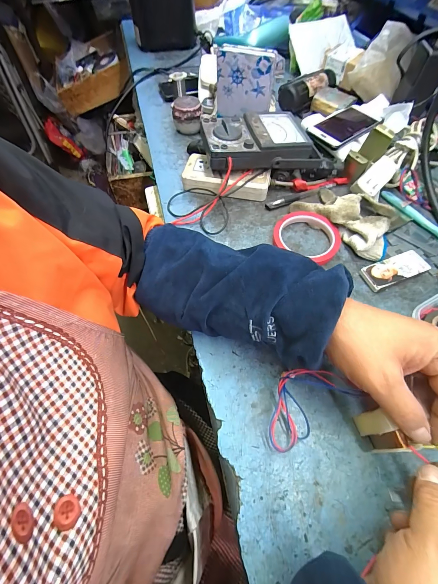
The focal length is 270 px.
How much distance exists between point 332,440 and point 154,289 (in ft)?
0.807

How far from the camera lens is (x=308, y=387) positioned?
0.305 meters

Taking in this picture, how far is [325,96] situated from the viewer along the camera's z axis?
1.978 feet

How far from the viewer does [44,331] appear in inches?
7.49

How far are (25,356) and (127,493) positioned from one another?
17.8 cm

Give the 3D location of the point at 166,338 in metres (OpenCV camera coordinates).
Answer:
(-0.237, 0.207, 1.203)

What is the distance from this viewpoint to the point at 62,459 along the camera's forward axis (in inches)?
6.74

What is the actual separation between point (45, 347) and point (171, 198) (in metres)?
0.350

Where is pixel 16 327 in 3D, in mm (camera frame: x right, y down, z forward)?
(-131, 23, 174)

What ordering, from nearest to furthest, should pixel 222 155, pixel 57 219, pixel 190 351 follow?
pixel 57 219
pixel 222 155
pixel 190 351

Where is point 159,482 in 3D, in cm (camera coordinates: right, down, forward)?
(-6.1, 19.7, 27.7)

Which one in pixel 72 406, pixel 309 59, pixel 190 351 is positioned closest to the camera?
pixel 72 406

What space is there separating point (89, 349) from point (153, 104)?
2.221ft

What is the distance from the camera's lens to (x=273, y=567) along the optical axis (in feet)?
0.744

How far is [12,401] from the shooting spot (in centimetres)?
15.0

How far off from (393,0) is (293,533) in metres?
1.029

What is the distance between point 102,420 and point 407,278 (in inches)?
16.14

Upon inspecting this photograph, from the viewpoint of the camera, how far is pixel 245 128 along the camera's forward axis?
1.471ft

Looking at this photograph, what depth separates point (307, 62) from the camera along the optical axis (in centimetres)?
73.8

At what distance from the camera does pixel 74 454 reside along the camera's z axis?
0.179 meters

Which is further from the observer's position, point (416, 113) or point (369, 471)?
point (416, 113)

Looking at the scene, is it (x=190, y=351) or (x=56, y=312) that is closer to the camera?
(x=56, y=312)

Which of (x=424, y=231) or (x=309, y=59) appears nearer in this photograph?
(x=424, y=231)
